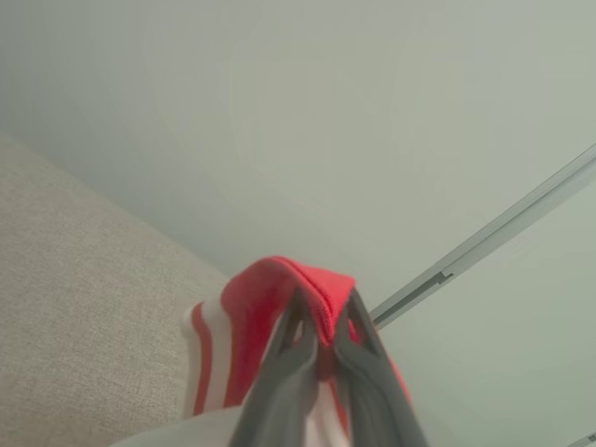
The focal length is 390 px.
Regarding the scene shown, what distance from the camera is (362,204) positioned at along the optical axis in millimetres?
684

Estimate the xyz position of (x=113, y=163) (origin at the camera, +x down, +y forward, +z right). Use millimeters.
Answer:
(-86, 617, -270)

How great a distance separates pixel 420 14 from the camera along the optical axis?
553 mm

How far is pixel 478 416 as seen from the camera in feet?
3.40

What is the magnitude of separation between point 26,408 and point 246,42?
1.635ft

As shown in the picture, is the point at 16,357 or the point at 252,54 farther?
the point at 252,54

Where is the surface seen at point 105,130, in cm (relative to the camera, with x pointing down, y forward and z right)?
(-13.0, 59.2, -26.9)

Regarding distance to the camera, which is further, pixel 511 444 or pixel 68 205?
pixel 511 444

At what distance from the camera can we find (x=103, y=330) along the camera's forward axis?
0.24m

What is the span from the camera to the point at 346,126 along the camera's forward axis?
0.62 m

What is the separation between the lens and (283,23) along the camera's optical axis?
1.794 feet

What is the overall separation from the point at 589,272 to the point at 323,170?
0.65 m

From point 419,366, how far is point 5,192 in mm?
893

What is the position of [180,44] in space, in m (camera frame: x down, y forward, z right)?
(-0.230, 0.549, -0.150)

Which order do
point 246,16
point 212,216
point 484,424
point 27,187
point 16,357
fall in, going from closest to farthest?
point 16,357 → point 27,187 → point 246,16 → point 212,216 → point 484,424

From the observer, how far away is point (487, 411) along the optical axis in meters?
1.03

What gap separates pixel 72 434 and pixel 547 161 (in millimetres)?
768

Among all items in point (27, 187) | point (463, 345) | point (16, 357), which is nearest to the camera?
point (16, 357)

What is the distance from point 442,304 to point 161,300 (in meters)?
0.68

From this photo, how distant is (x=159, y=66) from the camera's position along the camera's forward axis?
0.56m

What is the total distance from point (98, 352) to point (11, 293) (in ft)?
0.17

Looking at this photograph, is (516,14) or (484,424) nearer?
(516,14)

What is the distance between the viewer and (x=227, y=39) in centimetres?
55.0
